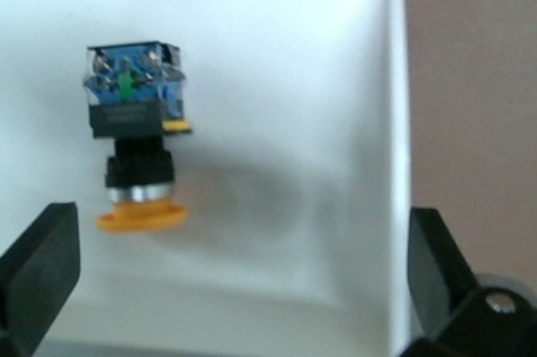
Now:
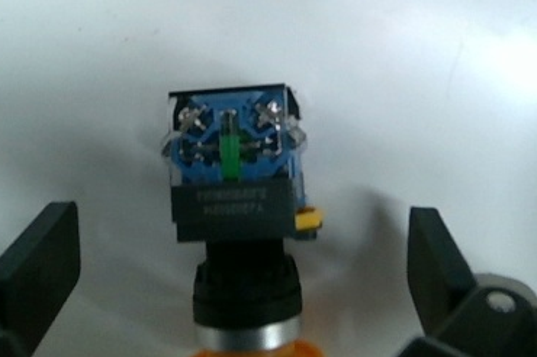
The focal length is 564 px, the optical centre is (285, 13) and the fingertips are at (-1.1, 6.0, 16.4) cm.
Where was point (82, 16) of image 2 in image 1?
[39, 0]
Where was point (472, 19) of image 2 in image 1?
out of view
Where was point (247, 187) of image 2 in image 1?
[134, 105]
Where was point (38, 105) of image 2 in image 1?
[13, 62]
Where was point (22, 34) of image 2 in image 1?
[0, 13]
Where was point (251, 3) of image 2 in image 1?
out of view
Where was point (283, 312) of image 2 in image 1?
[160, 181]
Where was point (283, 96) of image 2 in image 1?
[158, 49]
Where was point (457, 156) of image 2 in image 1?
[286, 88]
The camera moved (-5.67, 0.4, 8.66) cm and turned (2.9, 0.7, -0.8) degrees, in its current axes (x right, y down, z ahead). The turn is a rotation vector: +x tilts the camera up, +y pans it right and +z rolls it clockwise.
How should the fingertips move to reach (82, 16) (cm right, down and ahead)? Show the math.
Same point in image 1: (39, 0)
Lens distortion: small
With the camera's turn undone = (39, 0) rotated by (-2.9, -0.7, 0.8) degrees = (31, 25)
Shift in x = 31 - 82 = -51 px
Pixels from centre = 31 - 285 = -254 px
Depth = (focal length * move right - pixels from centre * move ahead) / shift = (564 * (-5.67) - (-254) * 8.66) / (-51) = (-3197.88 - (-2199.64)) / (-51) = -998.24 / (-51) = 19.6 cm
Right of the camera = (x - centre x) * depth / focal length = (82 - 285) * 19.6 / 564 = -7.1 cm
Down from the camera = (y - centre y) * depth / focal length = (16 - 13) * 19.6 / 564 = 0.1 cm
From the fingertips = (right, down, depth) - fingertips = (-7.1, 0.1, 19.6) - (-1.1, 6.0, 16.4) = (-6.0, -5.9, 3.2) cm
Would closing now pinch that exact spot? no
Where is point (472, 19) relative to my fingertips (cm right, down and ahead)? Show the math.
Same point in image 1: out of view, so can't triangulate
Depth by eye ~ 17.5 cm
Right of the camera = (x - centre x) * depth / focal length = (472 - 285) * 17.5 / 564 = 5.8 cm
Down from the camera = (y - centre y) * depth / focal length = (19 - 13) * 17.5 / 564 = 0.2 cm
From the fingertips = (right, down, depth) - fingertips = (5.8, 0.2, 17.5) - (-1.1, 6.0, 16.4) = (6.9, -5.8, 1.1) cm
Would closing now pinch that exact spot? no
